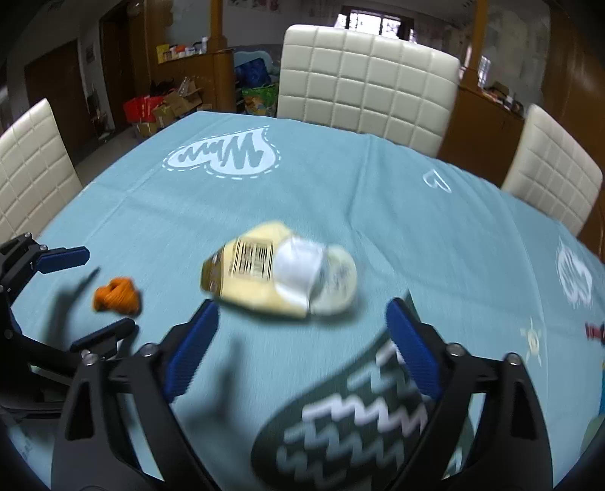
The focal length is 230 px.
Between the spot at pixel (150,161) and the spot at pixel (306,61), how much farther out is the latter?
124 mm
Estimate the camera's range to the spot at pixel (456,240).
202 mm
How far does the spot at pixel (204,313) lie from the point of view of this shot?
98 mm
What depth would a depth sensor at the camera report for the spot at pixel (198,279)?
160 mm
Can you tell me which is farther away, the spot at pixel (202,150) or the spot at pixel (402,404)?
the spot at pixel (202,150)
